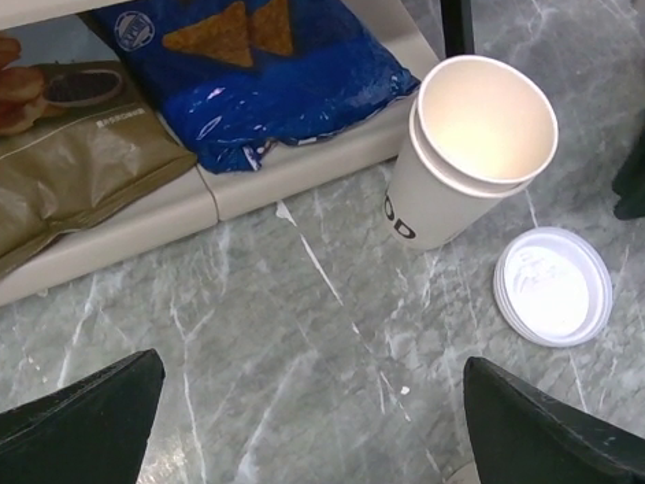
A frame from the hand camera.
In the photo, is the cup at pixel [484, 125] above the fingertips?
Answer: yes
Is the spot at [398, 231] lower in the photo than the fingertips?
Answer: no
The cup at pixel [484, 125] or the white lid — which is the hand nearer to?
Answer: the cup
